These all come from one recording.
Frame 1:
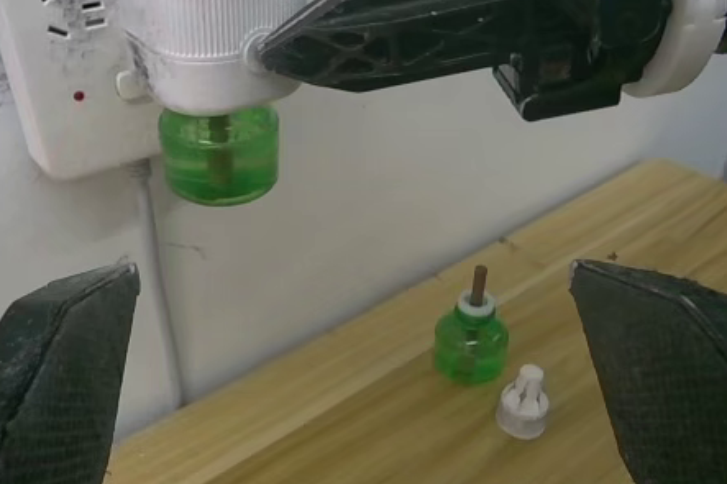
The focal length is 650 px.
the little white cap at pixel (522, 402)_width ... 3 cm
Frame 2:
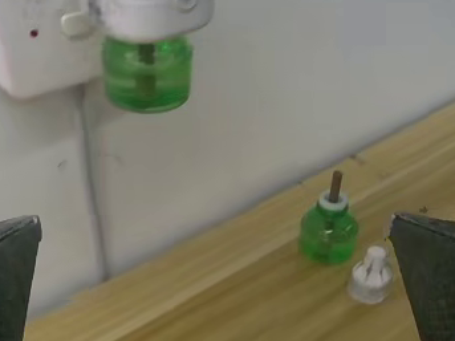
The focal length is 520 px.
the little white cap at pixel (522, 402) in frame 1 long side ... 4 cm
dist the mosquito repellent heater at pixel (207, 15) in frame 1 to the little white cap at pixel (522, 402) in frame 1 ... 29 cm
